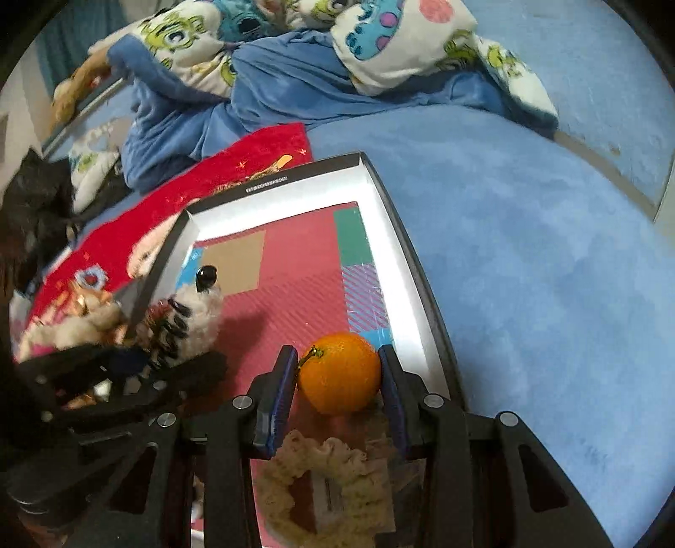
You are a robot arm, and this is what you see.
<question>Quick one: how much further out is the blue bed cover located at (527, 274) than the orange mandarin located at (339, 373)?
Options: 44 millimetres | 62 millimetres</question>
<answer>62 millimetres</answer>
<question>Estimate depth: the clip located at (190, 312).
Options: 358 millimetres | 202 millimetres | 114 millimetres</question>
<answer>114 millimetres</answer>
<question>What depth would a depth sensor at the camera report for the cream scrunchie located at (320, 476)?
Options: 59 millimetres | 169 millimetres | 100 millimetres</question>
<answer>100 millimetres</answer>
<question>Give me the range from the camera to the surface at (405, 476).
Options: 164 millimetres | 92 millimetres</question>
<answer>92 millimetres</answer>
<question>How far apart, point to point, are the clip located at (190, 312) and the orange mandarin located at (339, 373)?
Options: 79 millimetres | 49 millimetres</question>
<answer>79 millimetres</answer>
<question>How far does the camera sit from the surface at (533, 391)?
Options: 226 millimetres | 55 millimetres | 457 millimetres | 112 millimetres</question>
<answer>112 millimetres</answer>
